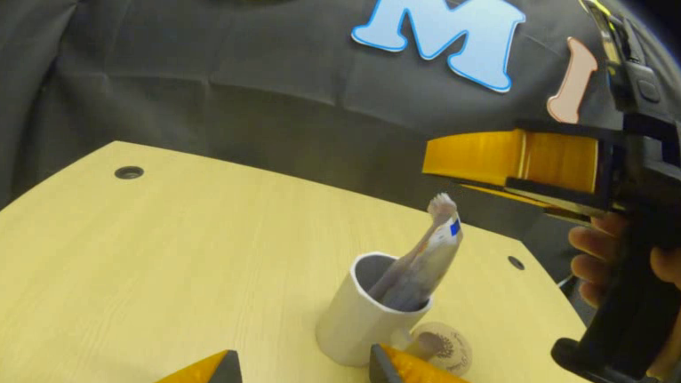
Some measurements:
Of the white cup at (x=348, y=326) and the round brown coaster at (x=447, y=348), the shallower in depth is the white cup.
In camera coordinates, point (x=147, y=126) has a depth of 575 mm.
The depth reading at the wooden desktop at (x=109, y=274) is 238 mm.
